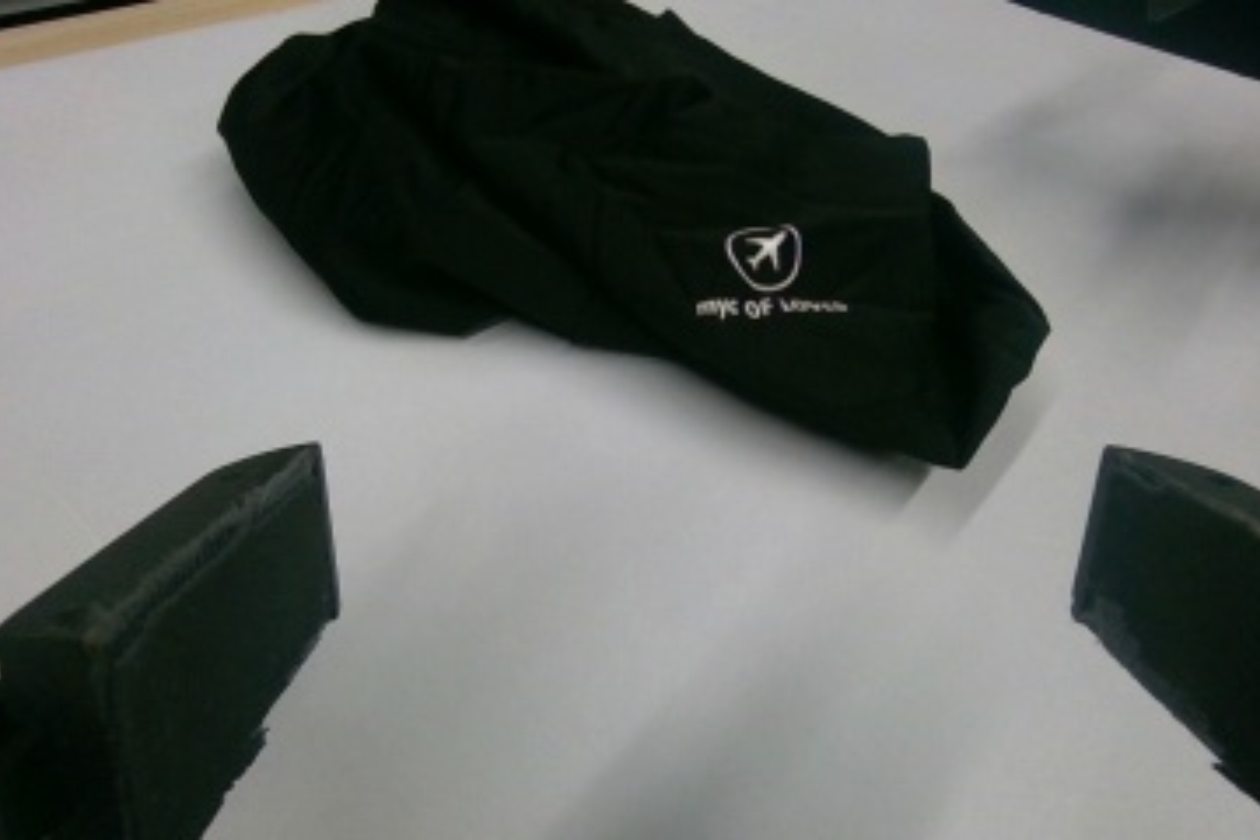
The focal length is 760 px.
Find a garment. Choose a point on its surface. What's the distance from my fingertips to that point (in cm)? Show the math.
Where the fingertips would meet: at (702, 470), depth: about 11.4 cm
Garment: at (631, 225), depth: about 21.8 cm
Forward = object depth - fingertip depth = 21.8 - 11.4 = 10.4 cm
Right of the fingertips: about -1.1 cm
Down from the fingertips: about -6.3 cm
Distance = sqrt(forward^2 + right^2 + down^2) = sqrt(10.4^2 + (-1.1)^2 + (-6.3)^2) = 12.2 cm
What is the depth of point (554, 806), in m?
0.144
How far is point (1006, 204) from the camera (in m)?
0.321
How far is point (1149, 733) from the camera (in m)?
0.168
